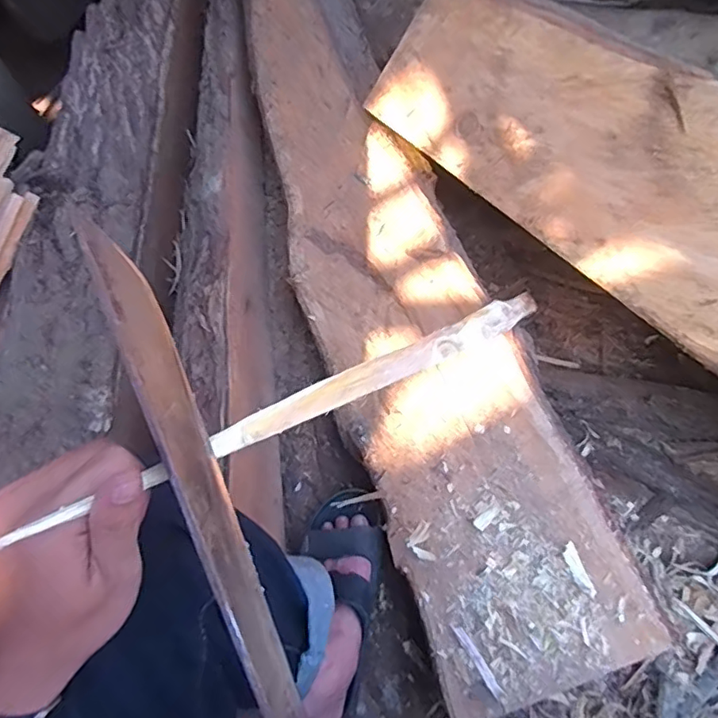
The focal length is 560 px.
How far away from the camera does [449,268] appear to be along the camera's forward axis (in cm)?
83.5

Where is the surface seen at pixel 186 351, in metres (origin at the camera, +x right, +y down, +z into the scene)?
(-0.252, -0.012, 0.840)

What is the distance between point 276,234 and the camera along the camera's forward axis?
111.7cm

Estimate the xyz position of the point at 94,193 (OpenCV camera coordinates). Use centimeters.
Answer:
(-44.0, -28.0, 94.6)

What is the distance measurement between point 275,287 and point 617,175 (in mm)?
598

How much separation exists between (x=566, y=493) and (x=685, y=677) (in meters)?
0.324

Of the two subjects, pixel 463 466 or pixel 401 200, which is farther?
pixel 401 200

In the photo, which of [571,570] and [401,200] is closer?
[571,570]

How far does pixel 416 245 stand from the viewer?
863 millimetres

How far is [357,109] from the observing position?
98.9cm

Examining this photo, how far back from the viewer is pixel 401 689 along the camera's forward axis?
74.2 centimetres

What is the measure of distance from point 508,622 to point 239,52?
1.155 m

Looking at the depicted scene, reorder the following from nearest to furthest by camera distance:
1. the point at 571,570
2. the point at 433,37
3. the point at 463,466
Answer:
the point at 571,570
the point at 463,466
the point at 433,37

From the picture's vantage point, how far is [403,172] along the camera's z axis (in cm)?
91.6

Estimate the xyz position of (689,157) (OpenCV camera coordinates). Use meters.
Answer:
(0.414, -0.252, 0.664)

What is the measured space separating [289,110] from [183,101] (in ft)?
0.946

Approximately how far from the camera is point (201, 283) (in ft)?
2.878

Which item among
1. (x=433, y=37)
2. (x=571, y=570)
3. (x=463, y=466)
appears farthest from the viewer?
(x=433, y=37)

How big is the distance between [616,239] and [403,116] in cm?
39.6

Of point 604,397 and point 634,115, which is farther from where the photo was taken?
point 604,397

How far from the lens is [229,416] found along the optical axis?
75.1cm

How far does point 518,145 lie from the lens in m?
0.787

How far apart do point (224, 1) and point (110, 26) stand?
0.256 meters
